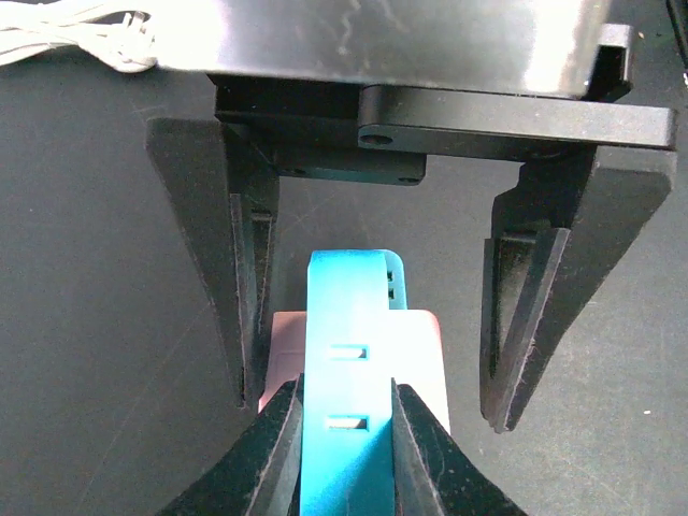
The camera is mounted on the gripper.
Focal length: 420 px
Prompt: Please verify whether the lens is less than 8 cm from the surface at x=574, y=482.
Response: nope

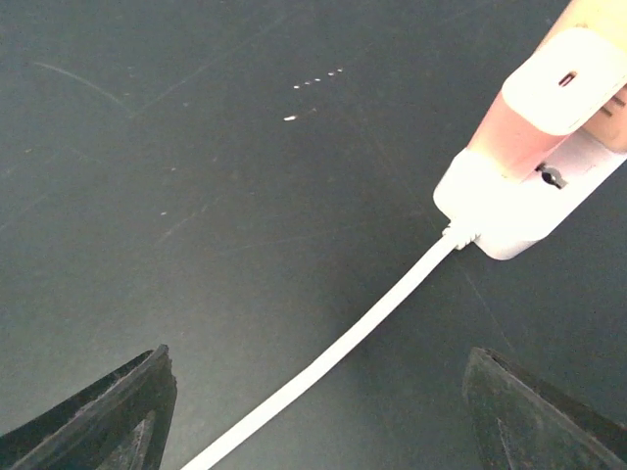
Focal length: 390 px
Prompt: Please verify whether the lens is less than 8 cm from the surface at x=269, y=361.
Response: nope

